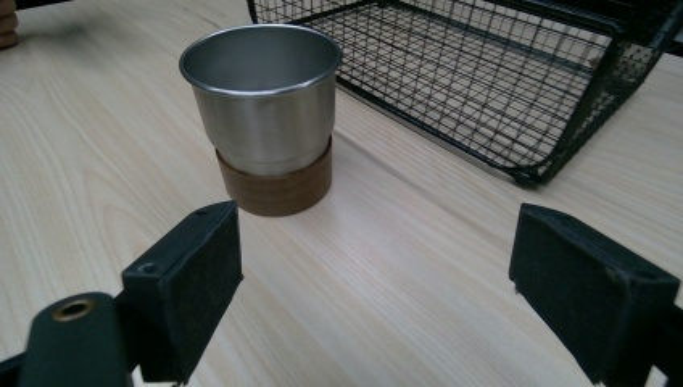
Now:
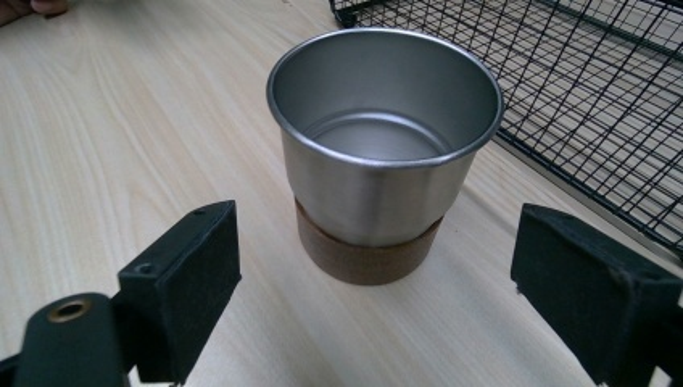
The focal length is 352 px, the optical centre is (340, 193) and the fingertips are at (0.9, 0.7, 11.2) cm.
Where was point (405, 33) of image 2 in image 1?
[281, 26]
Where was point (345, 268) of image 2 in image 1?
[259, 201]
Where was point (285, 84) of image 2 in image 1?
[196, 63]
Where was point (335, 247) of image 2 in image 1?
[246, 181]
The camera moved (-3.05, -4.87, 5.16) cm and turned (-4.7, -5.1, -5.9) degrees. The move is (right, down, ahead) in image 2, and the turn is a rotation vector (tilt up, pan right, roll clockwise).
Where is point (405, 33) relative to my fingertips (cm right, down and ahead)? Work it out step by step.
Same point in image 1: (281, 26)
Lens distortion: small
With the camera's turn undone = (281, 26) rotated by (4.7, 5.1, 5.9) degrees = (330, -13)
Disparity in x = 330 - 405 = -75 px
Pixels from centre = 330 - 340 = -10 px
Depth = (focal length * move right - pixels from centre * move ahead) / disparity = (352 * (-3.05) - (-10) * 5.16) / (-75) = (-1073.6 - (-51.6)) / (-75) = -1022 / (-75) = 13.6 cm
Right of the camera = (x - centre x) * depth / focal length = (405 - 340) * 13.6 / 352 = 2.5 cm
Down from the camera = (y - centre y) * depth / focal length = (33 - 193) * 13.6 / 352 = -6.2 cm
From the fingertips = (right, down, depth) - fingertips = (2.5, -6.2, 13.6) - (0.9, 0.7, 11.2) = (1.6, -6.9, 2.4) cm
Would the fingertips close on that exact spot? no
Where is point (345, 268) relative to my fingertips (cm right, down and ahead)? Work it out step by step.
Same point in image 1: (259, 201)
Lens distortion: small
With the camera's turn undone = (259, 201) rotated by (4.7, 5.1, 5.9) degrees = (292, 166)
Disparity in y = 166 - 268 = -102 px
Pixels from centre = 166 - 193 = -27 px
Depth = (focal length * move down - pixels from centre * move ahead) / disparity = (352 * (-4.87) - (-27) * 5.16) / (-102) = (-1714.24 - (-139.32)) / (-102) = -1574.92 / (-102) = 15.4 cm
Right of the camera = (x - centre x) * depth / focal length = (345 - 340) * 15.4 / 352 = 0.2 cm
Down from the camera = (y - centre y) * depth / focal length = (268 - 193) * 15.4 / 352 = 3.3 cm
From the fingertips = (right, down, depth) - fingertips = (0.2, 3.3, 15.4) - (0.9, 0.7, 11.2) = (-0.7, 2.6, 4.2) cm
Would the fingertips close on that exact spot? no
